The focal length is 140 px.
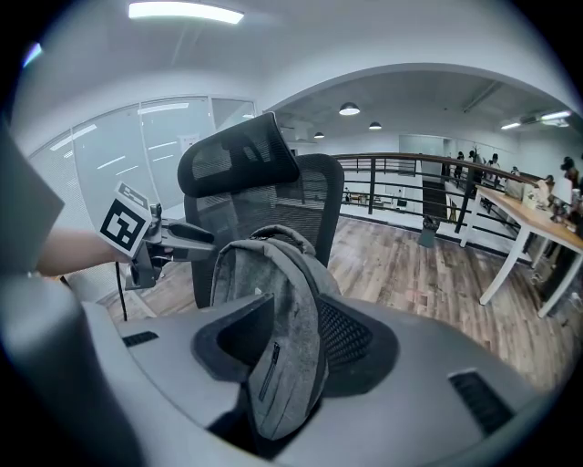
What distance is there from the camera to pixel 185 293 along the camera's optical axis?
119.6cm

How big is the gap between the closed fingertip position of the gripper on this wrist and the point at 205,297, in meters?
0.411

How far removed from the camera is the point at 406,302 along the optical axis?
797 mm

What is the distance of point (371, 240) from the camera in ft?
5.168

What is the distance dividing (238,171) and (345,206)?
243.0 centimetres

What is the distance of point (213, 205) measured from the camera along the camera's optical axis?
0.396 metres

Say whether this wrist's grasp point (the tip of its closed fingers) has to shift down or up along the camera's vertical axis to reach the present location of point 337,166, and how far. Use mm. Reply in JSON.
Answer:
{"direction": "up", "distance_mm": 197}

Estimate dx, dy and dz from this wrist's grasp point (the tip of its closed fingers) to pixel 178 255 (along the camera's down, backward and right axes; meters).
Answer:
(-0.011, -0.072, -0.176)

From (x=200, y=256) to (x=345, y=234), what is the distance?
178.0 centimetres

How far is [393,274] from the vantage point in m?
1.063

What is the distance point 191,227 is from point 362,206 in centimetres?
260.3

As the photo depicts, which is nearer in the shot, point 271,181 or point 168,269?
point 271,181

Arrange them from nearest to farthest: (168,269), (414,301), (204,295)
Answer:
(204,295), (414,301), (168,269)

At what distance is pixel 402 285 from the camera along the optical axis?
0.935m

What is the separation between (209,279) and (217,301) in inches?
4.63

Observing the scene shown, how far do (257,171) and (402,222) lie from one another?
7.254 ft

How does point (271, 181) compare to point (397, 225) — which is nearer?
point (271, 181)

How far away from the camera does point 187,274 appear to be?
1.475 meters

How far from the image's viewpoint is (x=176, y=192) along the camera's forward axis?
175.4cm

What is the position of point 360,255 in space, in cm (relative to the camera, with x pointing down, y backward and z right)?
(28.3, -136.9, 70.5)

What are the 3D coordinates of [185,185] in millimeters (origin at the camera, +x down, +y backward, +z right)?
(-128, -330, -318)

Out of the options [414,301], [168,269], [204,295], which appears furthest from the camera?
[168,269]

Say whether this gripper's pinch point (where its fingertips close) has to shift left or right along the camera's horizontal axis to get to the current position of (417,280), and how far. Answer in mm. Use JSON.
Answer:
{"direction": "right", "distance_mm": 1097}

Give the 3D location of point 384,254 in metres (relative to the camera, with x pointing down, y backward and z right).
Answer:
(0.267, -1.320, 0.982)

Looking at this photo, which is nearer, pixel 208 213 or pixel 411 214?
pixel 208 213

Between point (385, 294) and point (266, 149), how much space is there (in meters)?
1.226

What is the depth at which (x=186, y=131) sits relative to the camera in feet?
5.226
